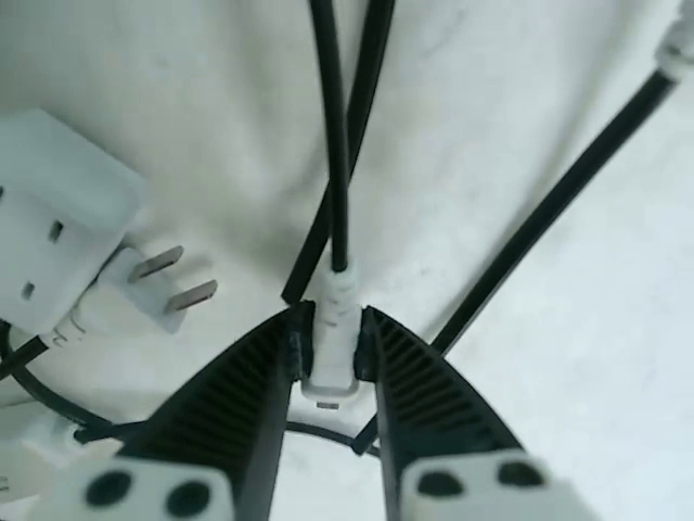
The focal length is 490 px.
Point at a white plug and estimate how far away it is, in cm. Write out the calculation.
Position in the image: (331, 384)
Endpoints: (314, 331), (358, 338)
Size in pixels = sqrt((358 - 314)**2 + (338 - 331)**2) = 45 px
True size ~ 1.1 cm
Distance = focal length * true size / size in pixels = 490 * 1.1 / 45 = 12.0 cm
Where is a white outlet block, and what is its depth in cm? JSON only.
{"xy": [71, 200], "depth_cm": 9.5}
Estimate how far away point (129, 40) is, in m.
0.094
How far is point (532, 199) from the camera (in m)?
0.109
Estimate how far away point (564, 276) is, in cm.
12.1
